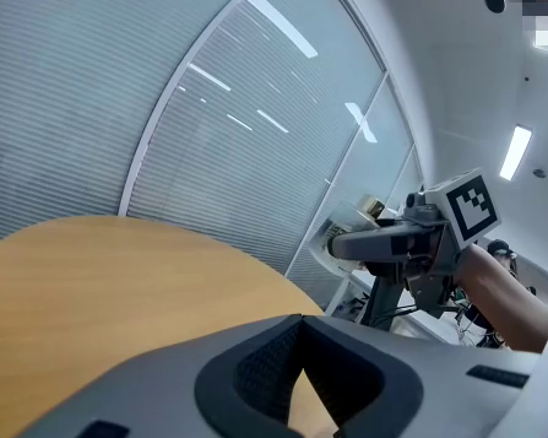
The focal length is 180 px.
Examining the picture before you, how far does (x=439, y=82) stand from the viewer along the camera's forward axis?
151.2 cm

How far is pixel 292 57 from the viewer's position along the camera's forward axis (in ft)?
2.522

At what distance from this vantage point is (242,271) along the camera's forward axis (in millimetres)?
705

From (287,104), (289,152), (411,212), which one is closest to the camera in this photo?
(411,212)

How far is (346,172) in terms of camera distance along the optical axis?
4.315 feet

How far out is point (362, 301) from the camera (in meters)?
2.510

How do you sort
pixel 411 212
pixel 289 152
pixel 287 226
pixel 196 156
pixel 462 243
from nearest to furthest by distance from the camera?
pixel 462 243 < pixel 411 212 < pixel 196 156 < pixel 289 152 < pixel 287 226

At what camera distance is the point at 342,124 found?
1117 millimetres

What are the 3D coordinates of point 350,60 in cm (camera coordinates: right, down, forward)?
(44.6, -103.2, 92.1)

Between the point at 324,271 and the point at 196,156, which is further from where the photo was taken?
the point at 324,271

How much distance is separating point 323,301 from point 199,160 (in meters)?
1.957

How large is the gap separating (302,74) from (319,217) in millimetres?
947

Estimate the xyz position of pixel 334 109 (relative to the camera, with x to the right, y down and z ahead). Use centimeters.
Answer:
(35.8, -69.6, 103.2)

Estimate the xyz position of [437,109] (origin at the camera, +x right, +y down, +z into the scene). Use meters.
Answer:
(2.211, -1.596, 1.782)

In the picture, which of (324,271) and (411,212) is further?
(324,271)

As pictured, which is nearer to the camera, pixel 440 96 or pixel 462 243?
pixel 462 243

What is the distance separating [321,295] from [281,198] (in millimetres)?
1360

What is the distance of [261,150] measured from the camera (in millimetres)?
924

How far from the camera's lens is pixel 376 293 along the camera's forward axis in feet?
2.156

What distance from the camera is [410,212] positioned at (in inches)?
7.75

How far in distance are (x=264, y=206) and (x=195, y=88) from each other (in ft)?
2.207

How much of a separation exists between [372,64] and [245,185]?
1273 millimetres

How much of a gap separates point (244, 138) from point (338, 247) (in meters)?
0.816
